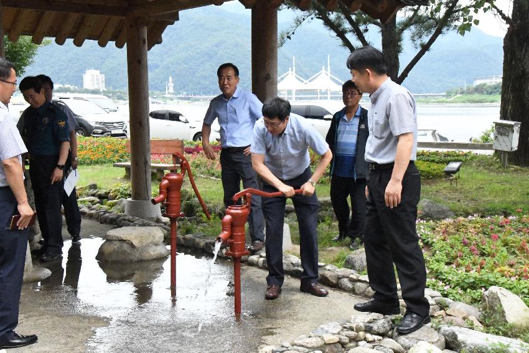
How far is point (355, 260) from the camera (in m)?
6.20
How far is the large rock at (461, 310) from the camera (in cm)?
495.3
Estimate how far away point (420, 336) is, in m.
4.39
